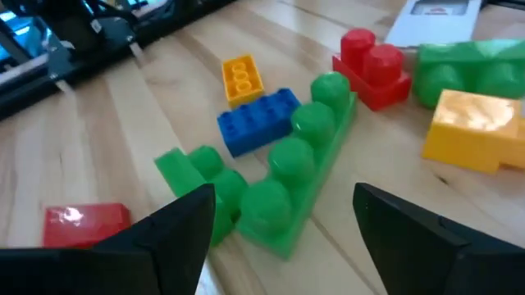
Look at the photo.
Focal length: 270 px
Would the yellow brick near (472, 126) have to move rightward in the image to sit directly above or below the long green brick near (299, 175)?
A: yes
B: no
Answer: B
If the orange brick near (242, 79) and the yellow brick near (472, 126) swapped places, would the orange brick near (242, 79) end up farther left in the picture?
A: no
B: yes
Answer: A
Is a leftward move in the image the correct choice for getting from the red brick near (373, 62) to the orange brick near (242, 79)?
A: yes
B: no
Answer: A
